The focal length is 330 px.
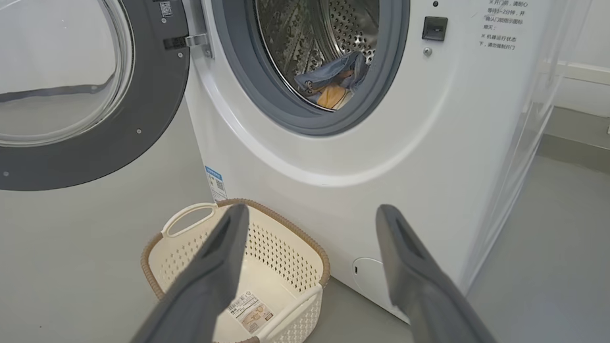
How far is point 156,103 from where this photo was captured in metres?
0.52

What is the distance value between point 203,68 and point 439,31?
404 mm

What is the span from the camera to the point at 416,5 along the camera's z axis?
11.70 inches

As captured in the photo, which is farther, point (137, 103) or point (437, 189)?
point (137, 103)

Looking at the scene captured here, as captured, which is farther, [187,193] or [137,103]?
[187,193]

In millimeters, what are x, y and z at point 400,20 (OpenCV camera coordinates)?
(94, -149, 312)

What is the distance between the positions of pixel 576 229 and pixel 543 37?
0.62m

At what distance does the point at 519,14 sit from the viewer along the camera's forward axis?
0.23 m

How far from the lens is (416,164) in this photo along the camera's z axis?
35.7 cm

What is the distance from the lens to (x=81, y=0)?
1.272 ft

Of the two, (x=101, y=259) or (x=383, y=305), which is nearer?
(x=383, y=305)

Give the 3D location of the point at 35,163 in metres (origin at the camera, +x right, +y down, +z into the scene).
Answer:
(-0.399, -0.011, 0.465)

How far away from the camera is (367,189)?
42.4cm

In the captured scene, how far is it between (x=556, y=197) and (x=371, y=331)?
575mm

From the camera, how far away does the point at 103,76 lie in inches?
17.80

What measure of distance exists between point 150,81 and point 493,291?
2.178 feet

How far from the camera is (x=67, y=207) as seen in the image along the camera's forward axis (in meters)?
0.84

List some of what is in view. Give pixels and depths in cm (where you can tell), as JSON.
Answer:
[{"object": "cream basket", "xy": [243, 295]}, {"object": "white washing machine", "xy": [395, 143], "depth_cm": 37.9}, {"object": "clothes", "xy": [337, 79], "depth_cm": 55.8}]
